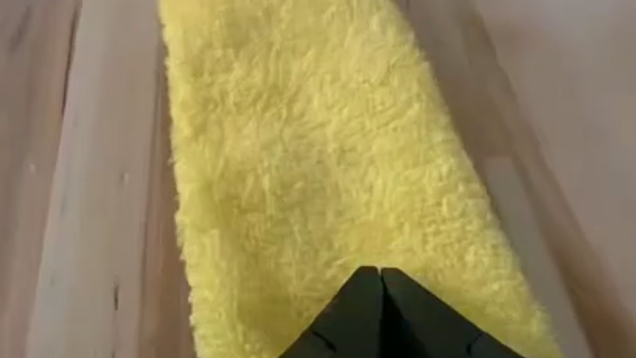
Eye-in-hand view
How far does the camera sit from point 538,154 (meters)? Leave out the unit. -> 0.15
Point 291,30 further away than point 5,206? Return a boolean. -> true
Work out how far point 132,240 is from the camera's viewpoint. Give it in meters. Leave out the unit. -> 0.14
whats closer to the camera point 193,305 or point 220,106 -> point 193,305
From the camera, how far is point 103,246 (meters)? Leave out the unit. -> 0.14
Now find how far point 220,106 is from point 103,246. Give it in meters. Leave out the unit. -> 0.05
